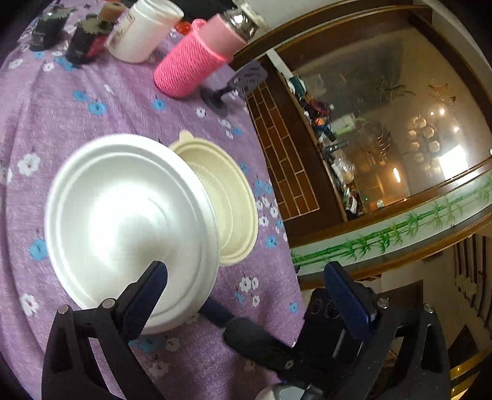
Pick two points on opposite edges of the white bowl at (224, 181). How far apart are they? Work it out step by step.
Real size ≈ 14.7 cm
Edge pixels: (197, 138), (247, 254)
Apparent size = √((247 − 197)² + (254 − 138)²) = 126 px
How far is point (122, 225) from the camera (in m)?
0.134
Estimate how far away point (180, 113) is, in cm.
25.9
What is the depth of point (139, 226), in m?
0.142
